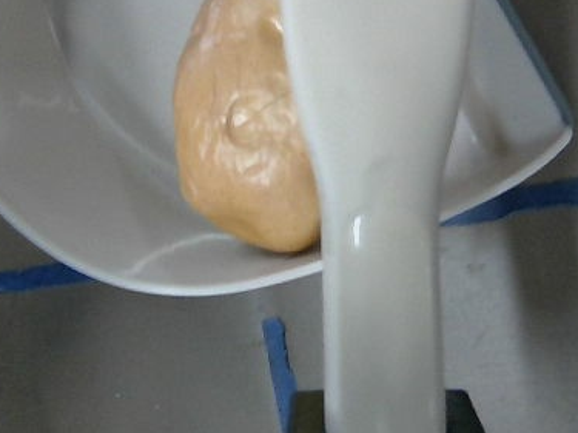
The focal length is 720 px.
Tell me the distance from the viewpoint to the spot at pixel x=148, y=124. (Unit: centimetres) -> around 28.5 centimetres
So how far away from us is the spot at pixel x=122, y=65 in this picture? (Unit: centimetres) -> around 28.6 centimetres
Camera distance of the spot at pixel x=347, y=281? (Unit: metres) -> around 0.138 metres
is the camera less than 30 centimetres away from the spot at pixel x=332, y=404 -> yes
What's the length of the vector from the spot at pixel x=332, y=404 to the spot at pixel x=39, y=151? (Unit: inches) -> around 7.3 inches
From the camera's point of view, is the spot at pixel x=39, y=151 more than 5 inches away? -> yes
